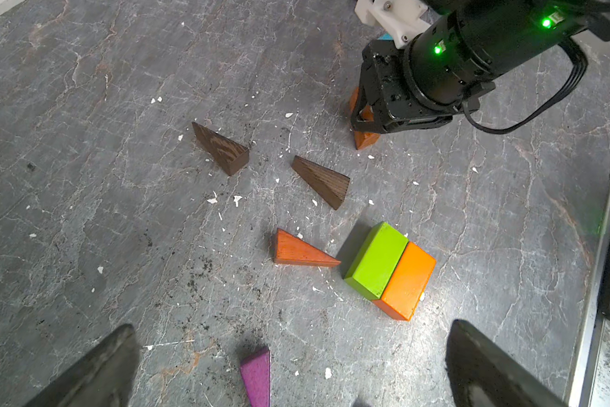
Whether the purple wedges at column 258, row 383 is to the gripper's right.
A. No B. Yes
A
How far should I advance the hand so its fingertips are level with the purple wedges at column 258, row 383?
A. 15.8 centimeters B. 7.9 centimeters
B
